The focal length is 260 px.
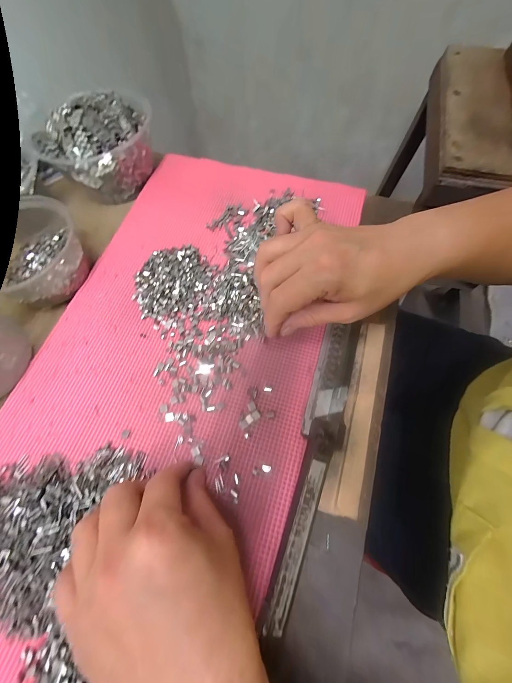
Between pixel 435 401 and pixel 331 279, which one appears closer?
pixel 331 279

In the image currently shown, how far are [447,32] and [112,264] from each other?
3.422ft

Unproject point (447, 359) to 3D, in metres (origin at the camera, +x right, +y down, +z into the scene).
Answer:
(0.301, 0.028, 0.410)

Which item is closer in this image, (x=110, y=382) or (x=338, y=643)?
(x=338, y=643)

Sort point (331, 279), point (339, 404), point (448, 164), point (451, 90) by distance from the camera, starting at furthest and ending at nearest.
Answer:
point (451, 90) > point (448, 164) > point (339, 404) > point (331, 279)

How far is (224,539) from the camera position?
0.150 m

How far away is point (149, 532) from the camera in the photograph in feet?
0.424

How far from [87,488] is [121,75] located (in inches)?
48.49

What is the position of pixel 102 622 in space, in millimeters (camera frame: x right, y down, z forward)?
(-70, 129, 120)

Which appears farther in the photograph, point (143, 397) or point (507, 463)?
point (143, 397)

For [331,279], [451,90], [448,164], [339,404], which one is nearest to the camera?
[331,279]

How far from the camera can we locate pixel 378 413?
237 mm

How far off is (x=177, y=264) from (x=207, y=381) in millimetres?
132

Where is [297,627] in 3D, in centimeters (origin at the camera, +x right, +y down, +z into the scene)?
(3.0, 20.3, 18.6)

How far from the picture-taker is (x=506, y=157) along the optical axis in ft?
1.108

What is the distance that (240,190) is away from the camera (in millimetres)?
359

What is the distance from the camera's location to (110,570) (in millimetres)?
123

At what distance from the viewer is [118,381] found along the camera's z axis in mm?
245

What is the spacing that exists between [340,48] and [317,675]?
1.223 metres

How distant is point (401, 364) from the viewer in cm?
43.0

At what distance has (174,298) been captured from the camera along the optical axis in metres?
0.271

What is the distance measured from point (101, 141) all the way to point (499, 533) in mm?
496

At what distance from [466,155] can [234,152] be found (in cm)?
93.8
